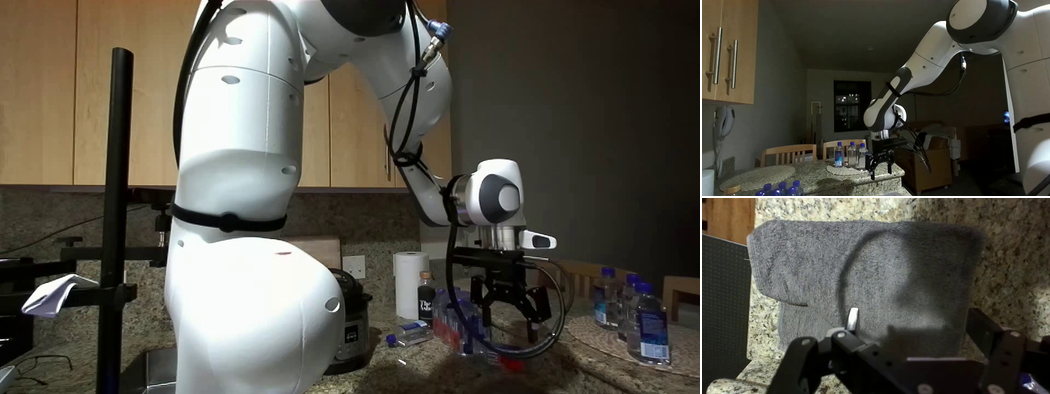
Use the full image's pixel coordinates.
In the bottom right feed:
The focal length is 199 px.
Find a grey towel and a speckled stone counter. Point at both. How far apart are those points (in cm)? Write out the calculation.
Grey towel: at (811, 258), depth ≈ 37.2 cm
Speckled stone counter: at (1014, 266), depth ≈ 37.8 cm
Difference across the image ≈ 38.5 cm
Depth difference = 37.8 - 37.2 = 0.6 cm
Straight-line distance = sqrt(difference across the image^2 + depth difference^2) = sqrt(38.5^2 + 0.6^2) = 38.5 cm
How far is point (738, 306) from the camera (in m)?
1.323
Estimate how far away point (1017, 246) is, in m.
0.365
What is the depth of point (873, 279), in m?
0.379
